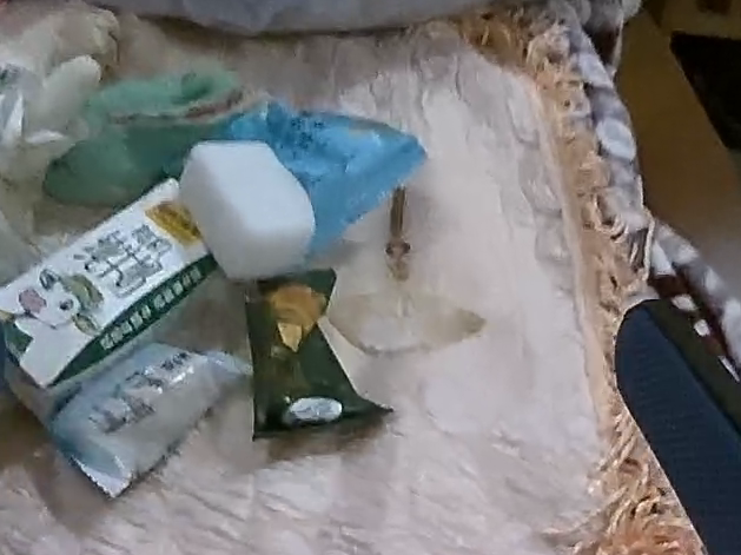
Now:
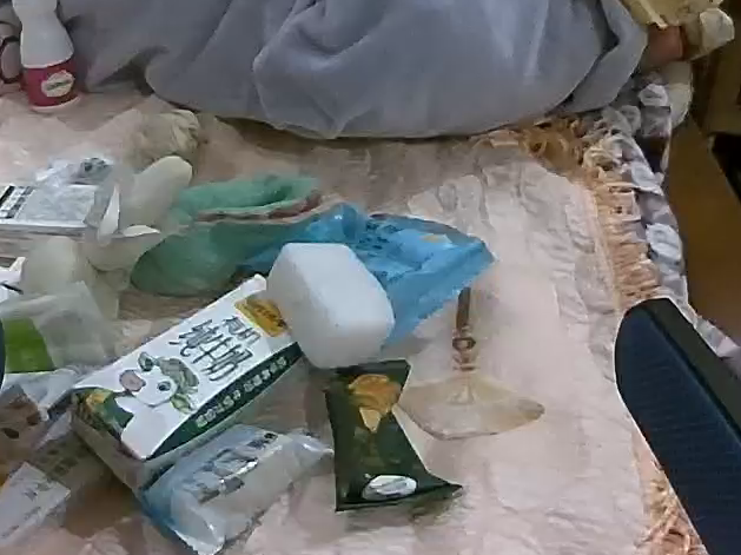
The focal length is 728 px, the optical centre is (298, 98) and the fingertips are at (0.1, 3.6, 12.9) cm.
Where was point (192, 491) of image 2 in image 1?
[96, 421]
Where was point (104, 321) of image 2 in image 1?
[13, 235]
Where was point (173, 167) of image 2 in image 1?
[82, 68]
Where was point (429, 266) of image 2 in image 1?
[355, 165]
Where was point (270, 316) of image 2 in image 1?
[183, 224]
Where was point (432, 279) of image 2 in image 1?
[360, 179]
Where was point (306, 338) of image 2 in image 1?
[221, 247]
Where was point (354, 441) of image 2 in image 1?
[271, 360]
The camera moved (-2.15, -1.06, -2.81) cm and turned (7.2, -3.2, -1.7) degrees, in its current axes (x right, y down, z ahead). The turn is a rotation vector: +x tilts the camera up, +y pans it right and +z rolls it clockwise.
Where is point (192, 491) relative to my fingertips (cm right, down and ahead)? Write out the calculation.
Match in image 1: (96, 421)
Lens distortion: too large to triangulate
Estimated depth ≈ 25.0 cm
Right of the camera ≈ -4.1 cm
Down from the camera ≈ 15.2 cm
Offset = (right, down, depth) - fingertips = (-4.1, 15.2, 25.0) - (0.1, 3.6, 12.9) = (-4.2, 11.6, 12.1) cm
If I closed now, would that point be between the fingertips? no
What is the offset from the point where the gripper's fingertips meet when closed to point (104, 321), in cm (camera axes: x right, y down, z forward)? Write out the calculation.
Match in image 1: (13, 235)
Lens distortion: too large to triangulate
Estimated depth ≈ 34.7 cm
Right of the camera ≈ -9.8 cm
Down from the camera ≈ 11.3 cm
Offset = (right, down, depth) - fingertips = (-9.8, 11.3, 34.7) - (0.1, 3.6, 12.9) = (-9.9, 7.7, 21.8) cm
If I closed now, would that point be between the fingertips? no
